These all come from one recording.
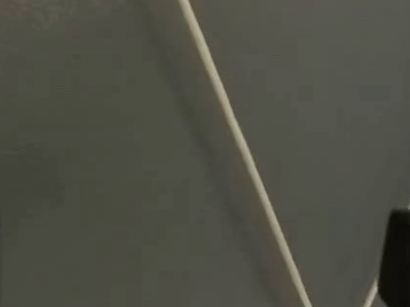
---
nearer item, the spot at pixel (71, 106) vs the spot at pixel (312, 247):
spot at pixel (71, 106)
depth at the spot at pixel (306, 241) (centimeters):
28.3
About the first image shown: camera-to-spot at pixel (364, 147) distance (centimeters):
30.2
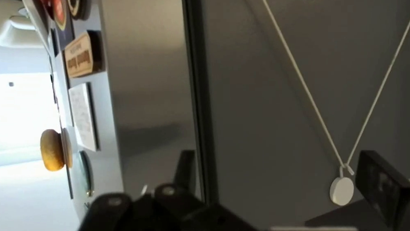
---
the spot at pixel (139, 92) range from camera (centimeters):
22.7
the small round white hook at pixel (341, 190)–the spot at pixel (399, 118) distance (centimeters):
13.9
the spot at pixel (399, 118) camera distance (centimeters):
38.2
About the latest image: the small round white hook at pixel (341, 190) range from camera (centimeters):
33.0
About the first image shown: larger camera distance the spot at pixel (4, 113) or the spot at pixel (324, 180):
spot at pixel (324, 180)
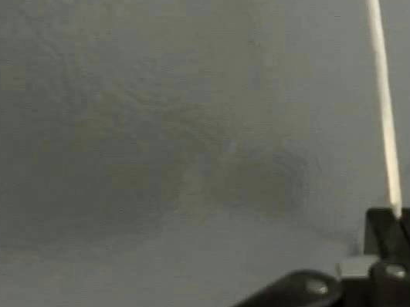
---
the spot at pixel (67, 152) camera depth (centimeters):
14.3
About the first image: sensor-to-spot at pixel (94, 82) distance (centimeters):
21.2
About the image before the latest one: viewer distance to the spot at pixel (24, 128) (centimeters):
351.2
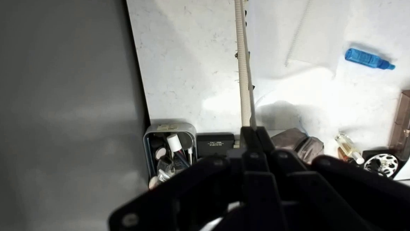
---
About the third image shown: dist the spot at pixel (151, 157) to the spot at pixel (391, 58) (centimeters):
8.7
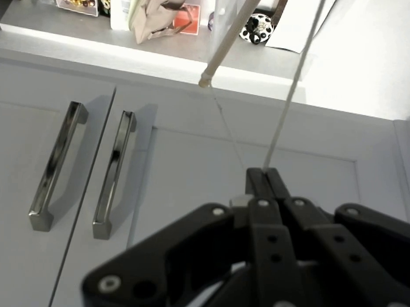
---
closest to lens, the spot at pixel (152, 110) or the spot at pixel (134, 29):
spot at pixel (152, 110)
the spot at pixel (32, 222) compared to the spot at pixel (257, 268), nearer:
spot at pixel (257, 268)
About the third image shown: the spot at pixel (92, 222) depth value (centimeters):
15.1
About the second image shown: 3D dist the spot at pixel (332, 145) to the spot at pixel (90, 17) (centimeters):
27.2
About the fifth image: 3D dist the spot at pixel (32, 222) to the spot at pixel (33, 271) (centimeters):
4.5
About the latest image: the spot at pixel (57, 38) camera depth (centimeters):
85.5
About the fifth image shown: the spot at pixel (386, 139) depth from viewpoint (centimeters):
46.4
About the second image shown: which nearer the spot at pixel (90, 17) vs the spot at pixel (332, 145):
spot at pixel (90, 17)
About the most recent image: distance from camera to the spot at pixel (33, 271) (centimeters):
30.1
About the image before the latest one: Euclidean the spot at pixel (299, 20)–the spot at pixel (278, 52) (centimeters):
8.7
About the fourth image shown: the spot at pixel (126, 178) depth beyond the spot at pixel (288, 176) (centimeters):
53.9
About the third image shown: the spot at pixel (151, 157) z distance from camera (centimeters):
15.4
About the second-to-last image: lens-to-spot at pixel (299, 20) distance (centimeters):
62.4
